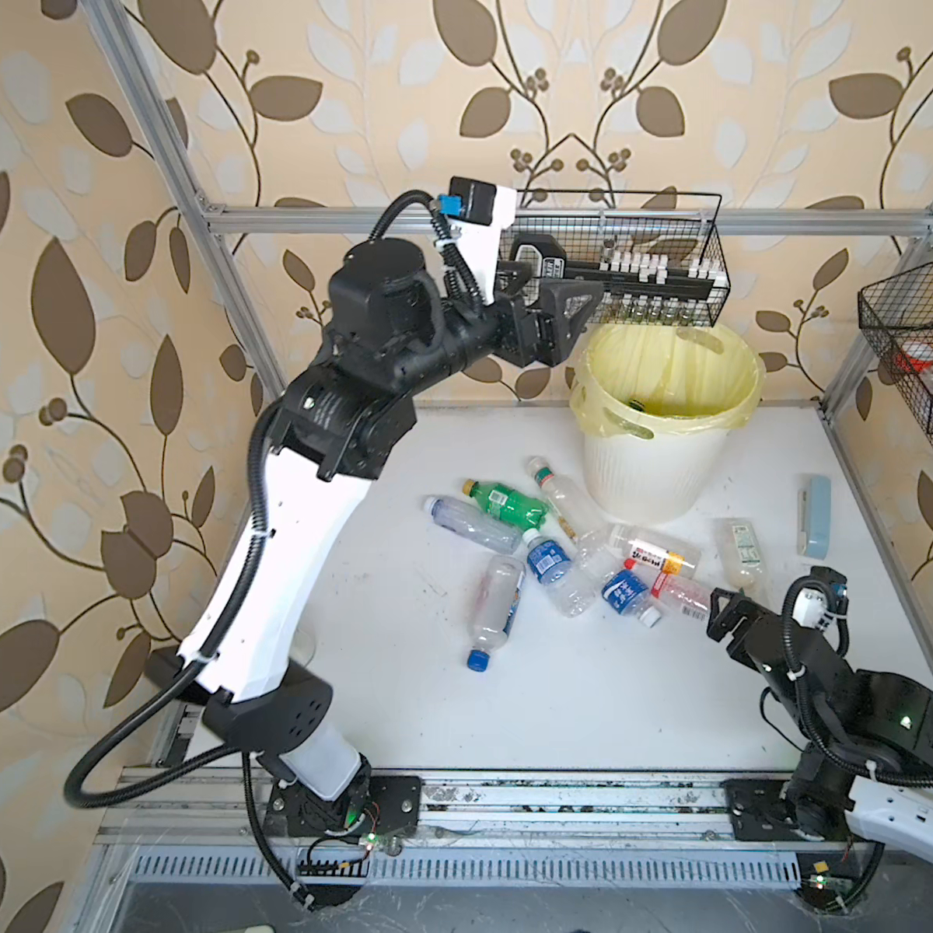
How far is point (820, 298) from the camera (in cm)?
106.2
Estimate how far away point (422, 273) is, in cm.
39.6
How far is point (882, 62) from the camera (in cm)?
77.5
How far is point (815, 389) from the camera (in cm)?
123.2
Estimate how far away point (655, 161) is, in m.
0.873
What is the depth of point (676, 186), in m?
0.904
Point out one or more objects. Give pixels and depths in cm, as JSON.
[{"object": "yellow bin liner bag", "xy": [645, 381], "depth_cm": 106.0}, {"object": "white ribbed waste bin", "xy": [652, 480], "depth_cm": 92.9}, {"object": "clear bottle green red neck", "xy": [567, 504], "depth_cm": 102.6}]
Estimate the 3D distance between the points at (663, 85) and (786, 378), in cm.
63.4
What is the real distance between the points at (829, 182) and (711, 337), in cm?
29.2
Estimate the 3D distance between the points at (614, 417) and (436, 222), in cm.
46.6
